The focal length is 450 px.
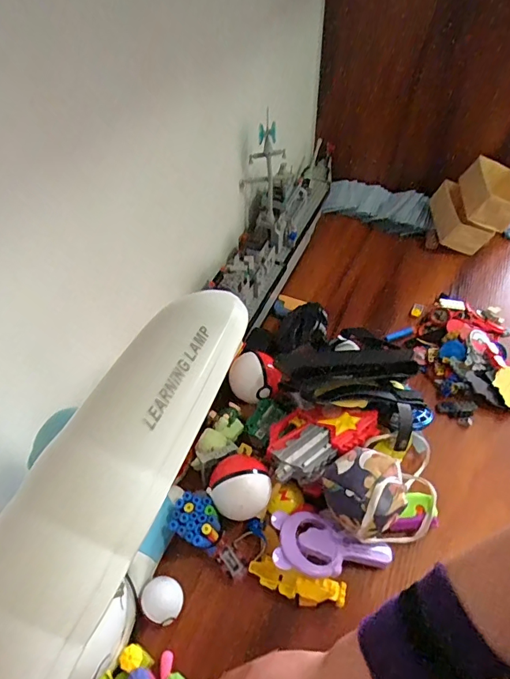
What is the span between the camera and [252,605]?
1.689ft

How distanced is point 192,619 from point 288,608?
0.109m

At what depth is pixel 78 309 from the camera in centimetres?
84.8

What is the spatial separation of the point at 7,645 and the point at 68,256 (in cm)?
75.2

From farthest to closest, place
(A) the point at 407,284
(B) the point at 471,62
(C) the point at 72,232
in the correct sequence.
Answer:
(A) the point at 407,284, (C) the point at 72,232, (B) the point at 471,62

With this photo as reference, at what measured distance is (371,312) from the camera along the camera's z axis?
109.4cm

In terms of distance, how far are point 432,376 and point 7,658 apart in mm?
654

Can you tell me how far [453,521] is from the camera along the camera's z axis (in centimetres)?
57.9

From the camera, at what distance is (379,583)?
1.746ft

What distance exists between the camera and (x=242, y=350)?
676 mm

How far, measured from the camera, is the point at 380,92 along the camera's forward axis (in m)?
0.797

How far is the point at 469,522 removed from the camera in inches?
22.84

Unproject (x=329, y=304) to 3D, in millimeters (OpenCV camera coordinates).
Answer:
(183, -88, 1115)

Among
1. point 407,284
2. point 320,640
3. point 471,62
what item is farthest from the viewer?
point 407,284

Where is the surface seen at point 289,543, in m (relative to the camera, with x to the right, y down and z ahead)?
(0.040, 0.231, 0.511)

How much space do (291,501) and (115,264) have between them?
0.550m

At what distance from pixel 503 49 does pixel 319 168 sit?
1.709 ft

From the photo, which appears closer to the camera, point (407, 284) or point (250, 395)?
point (250, 395)

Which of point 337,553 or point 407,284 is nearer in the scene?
point 337,553

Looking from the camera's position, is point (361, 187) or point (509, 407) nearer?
point (509, 407)

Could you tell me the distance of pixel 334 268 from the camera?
105.7 centimetres

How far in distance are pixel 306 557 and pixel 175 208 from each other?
0.609 m

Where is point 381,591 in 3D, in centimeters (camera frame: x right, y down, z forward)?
(14.8, 29.5, 52.9)
